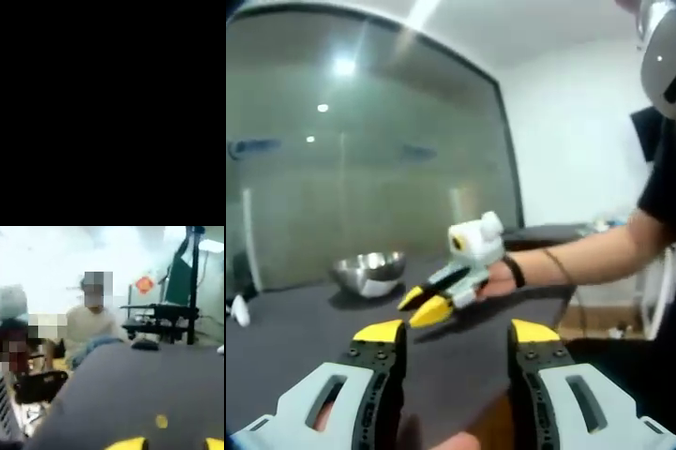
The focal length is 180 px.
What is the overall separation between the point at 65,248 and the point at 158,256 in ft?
7.144

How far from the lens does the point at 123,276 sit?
3.597 metres

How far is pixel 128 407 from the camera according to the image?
230 millimetres

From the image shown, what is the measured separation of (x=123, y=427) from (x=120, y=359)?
0.302 m

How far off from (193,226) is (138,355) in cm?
81.2

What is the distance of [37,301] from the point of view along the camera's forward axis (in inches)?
138.86

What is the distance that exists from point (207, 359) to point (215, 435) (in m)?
0.354

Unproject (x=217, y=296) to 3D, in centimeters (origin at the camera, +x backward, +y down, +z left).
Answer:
(-110.5, -33.9, -75.1)

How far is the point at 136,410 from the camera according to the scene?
0.722 feet

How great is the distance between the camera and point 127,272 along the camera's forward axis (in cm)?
355.4

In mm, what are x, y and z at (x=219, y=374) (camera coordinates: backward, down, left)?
(-327, 81, -236)

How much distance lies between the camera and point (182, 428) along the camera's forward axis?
0.169 metres

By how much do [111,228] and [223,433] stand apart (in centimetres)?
421.6

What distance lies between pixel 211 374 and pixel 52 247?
164.72 inches

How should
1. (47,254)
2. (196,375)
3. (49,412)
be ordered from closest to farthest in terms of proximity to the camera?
(49,412) < (196,375) < (47,254)

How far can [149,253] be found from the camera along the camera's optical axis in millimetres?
3284

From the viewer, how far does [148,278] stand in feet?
11.179

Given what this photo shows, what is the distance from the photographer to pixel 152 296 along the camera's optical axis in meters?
3.382

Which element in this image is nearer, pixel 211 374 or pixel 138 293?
pixel 211 374

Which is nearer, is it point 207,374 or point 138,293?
point 207,374

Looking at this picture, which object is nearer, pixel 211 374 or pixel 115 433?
pixel 115 433

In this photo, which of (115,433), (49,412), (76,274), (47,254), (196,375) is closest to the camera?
(115,433)

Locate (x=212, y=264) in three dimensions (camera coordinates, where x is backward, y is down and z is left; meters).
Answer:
(-1.155, -0.631, -0.752)
